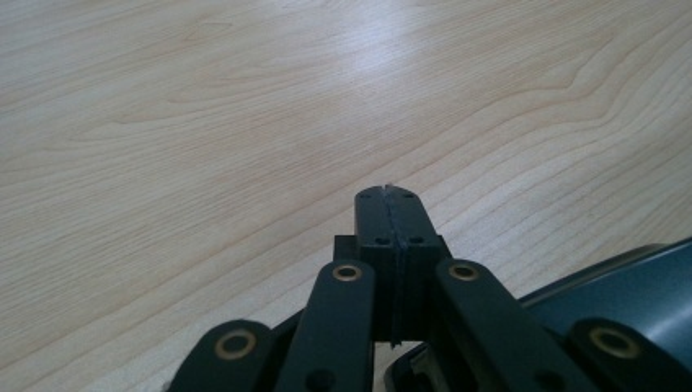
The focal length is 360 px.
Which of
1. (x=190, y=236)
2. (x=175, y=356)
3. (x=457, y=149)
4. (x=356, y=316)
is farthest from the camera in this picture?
(x=457, y=149)

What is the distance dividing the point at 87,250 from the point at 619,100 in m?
0.271

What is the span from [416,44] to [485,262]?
14.2cm

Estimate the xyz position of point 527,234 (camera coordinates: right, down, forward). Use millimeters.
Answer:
(77, 16, 149)

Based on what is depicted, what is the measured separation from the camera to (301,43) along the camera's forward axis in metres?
0.223

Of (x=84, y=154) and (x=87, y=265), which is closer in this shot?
(x=87, y=265)

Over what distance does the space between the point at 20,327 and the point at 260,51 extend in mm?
179

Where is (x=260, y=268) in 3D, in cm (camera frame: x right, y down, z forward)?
(-3.6, 3.0, 14.6)

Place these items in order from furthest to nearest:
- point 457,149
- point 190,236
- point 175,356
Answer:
point 457,149, point 190,236, point 175,356

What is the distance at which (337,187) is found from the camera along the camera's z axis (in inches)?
6.51

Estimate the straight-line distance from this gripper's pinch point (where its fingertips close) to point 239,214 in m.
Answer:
0.074

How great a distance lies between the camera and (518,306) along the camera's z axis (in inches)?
2.46

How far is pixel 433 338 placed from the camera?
7.8 cm

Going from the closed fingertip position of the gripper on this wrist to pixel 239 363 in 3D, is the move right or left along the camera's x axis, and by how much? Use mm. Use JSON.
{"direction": "left", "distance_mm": 26}

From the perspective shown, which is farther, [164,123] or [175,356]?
[164,123]

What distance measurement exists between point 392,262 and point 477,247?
0.080m

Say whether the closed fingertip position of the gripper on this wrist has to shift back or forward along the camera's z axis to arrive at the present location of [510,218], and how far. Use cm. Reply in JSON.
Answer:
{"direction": "forward", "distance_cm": 4.0}

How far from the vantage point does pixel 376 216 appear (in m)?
0.094

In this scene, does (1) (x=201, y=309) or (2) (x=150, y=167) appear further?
(2) (x=150, y=167)

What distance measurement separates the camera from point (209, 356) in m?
0.055

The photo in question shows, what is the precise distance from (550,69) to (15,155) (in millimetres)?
294

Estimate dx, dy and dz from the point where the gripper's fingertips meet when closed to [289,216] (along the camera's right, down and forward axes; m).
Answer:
(-0.035, 0.002, 0.044)

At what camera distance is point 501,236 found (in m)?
0.149

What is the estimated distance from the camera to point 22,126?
7.59 inches

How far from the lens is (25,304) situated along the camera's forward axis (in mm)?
140

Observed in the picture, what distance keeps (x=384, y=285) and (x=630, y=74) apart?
0.211 metres

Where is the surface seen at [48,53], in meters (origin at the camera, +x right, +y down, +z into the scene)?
(-0.192, -0.092, 0.226)
